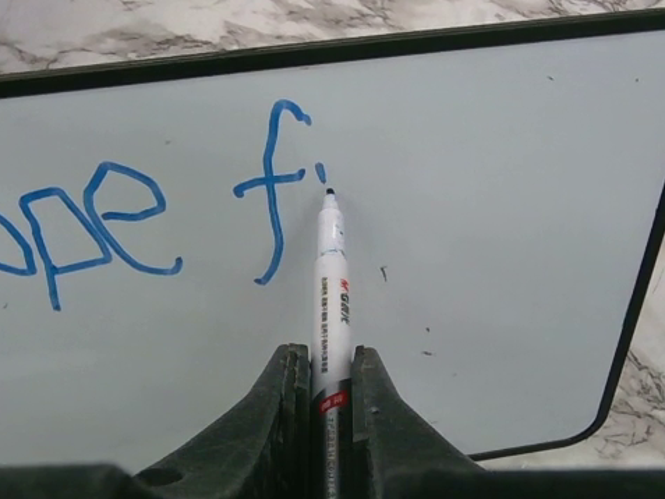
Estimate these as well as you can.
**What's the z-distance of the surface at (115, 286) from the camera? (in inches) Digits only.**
8.5

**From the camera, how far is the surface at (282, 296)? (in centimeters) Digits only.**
22.5

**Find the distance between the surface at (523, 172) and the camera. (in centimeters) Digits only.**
20.4

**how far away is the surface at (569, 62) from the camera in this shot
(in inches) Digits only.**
7.2

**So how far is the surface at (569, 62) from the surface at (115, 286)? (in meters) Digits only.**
0.167

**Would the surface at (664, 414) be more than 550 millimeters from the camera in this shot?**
no

